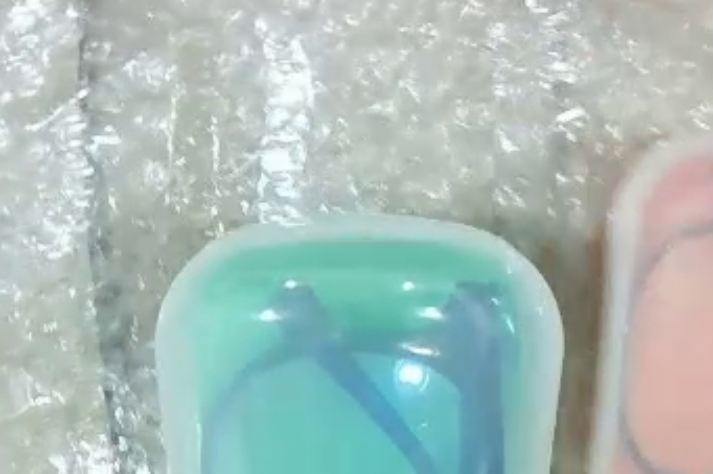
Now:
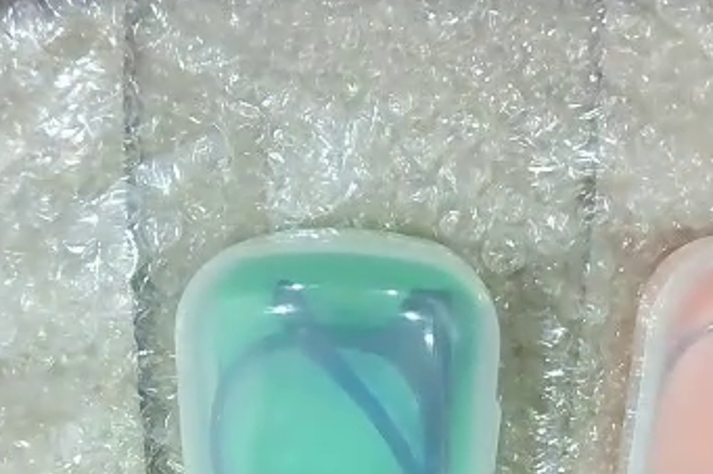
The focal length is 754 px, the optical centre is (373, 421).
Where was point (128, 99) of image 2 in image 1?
[81, 25]
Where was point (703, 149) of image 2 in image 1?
[676, 50]
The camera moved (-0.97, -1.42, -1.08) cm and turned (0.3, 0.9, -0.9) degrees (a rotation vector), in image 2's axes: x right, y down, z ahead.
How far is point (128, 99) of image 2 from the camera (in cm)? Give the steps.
Same point in image 1: (81, 25)
Lens distortion: too large to triangulate
Depth ~ 14.3 cm
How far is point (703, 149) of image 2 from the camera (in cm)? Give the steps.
Same point in image 1: (676, 50)
Lens distortion: too large to triangulate
Depth ~ 13.5 cm
